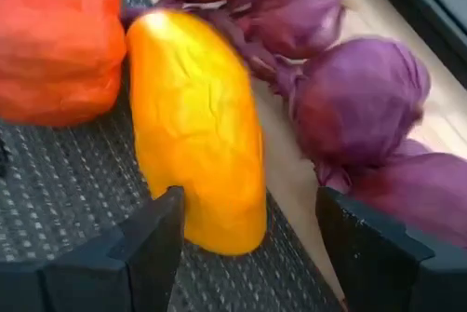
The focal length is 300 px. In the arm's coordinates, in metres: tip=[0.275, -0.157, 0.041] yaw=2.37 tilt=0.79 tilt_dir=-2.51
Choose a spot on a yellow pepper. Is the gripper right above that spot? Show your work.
Yellow pepper: at (196, 129)
Spot straight below the gripper: (250, 203)
Gap right in the image ≈ -0.022 m
Gap up in the image ≈ 0.024 m
Image right, in the arm's axes = (cos(yaw), sin(yaw)) = (cos(2.37), sin(2.37)) = (-0.717, 0.697)
Image up, in the arm's axes = (-sin(yaw), cos(yaw)) = (-0.697, -0.717)
Move = gap right × image right + gap up × image up = -0.022 × (-0.717, 0.697) + 0.024 × (-0.697, -0.717) = (-0.001, -0.033) m
New position = tip + move = (0.275, -0.157) + (-0.001, -0.033) = (0.274, -0.190) m
Length of the move = √((-0.001)² + (-0.033)²) = 0.033 m
Lined up (within 0.02 m)? 0.033 ≥ 0.02, so no
